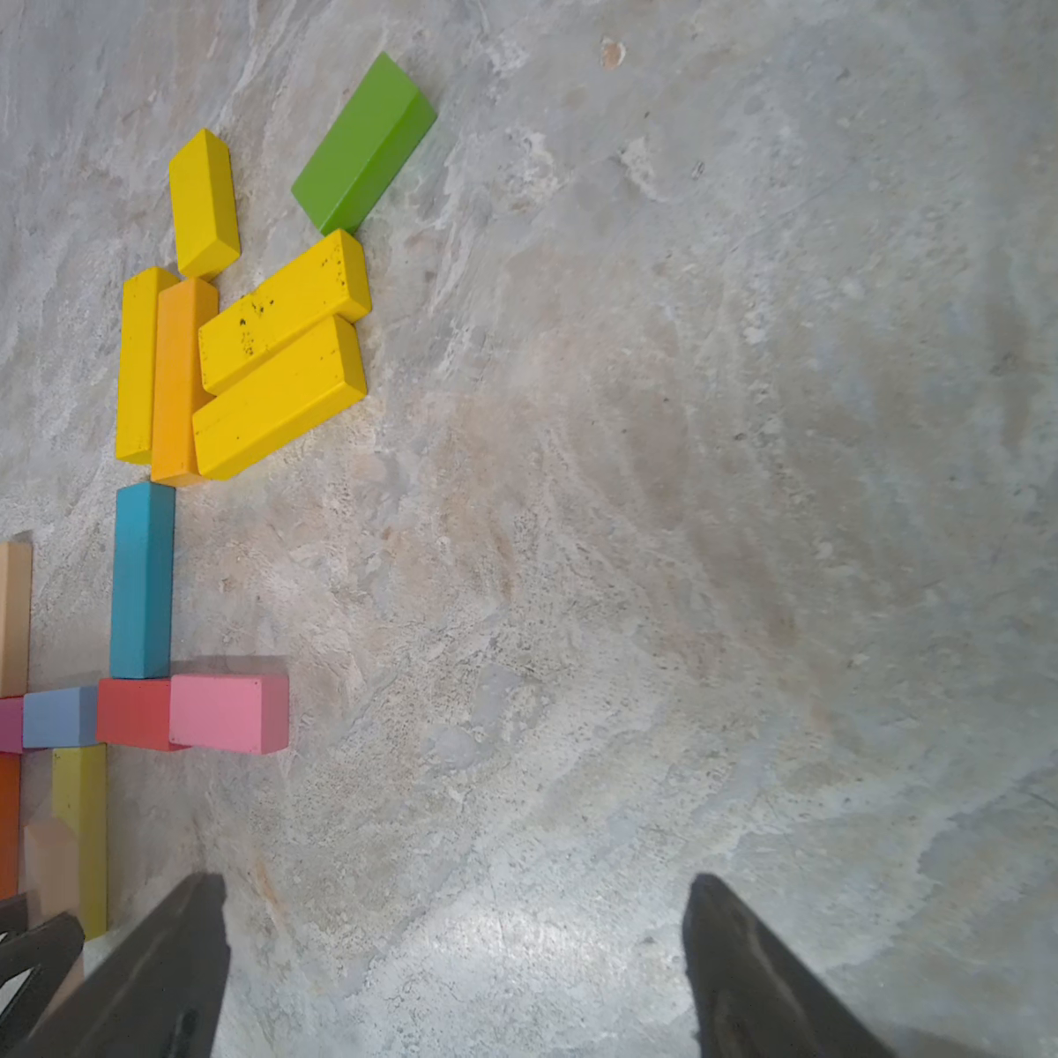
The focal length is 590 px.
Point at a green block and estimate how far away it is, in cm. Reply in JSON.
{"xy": [381, 126], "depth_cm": 22.8}
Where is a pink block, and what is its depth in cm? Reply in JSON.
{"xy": [228, 711], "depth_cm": 24.8}
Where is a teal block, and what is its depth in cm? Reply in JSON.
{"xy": [140, 626], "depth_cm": 28.7}
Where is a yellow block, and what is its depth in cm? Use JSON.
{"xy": [316, 288], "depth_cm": 24.2}
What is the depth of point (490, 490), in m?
0.21
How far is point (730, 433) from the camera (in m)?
0.17
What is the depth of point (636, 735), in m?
0.17
